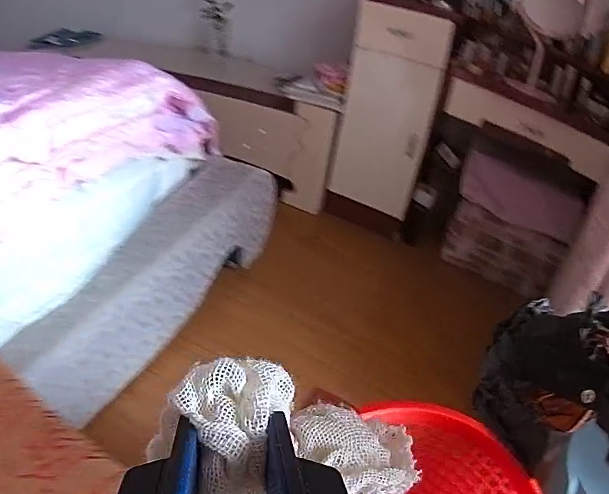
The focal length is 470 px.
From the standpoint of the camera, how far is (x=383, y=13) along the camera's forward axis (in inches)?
49.99

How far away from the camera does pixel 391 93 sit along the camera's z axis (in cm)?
139.1

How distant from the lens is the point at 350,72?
4.623ft

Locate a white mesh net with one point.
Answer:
(239, 417)

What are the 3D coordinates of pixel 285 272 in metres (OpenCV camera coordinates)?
(-0.055, 0.074, 1.386)

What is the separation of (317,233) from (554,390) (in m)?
1.431

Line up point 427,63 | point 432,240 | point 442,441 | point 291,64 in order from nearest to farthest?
1. point 442,441
2. point 427,63
3. point 432,240
4. point 291,64

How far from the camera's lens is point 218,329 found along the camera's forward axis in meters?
1.140

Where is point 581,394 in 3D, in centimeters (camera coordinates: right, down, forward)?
(11.1, 5.2, 15.7)

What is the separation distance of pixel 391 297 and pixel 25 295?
995 mm

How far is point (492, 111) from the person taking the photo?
4.130ft

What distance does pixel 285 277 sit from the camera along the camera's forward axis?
4.471ft

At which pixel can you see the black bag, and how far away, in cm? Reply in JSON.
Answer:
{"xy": [548, 357], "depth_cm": 17.6}

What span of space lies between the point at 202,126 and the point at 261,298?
48.0cm

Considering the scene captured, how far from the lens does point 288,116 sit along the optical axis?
156.8cm

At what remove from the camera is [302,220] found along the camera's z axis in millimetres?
1643

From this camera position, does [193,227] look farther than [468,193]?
No

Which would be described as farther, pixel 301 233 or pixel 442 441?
pixel 301 233

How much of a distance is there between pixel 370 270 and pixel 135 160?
0.817m
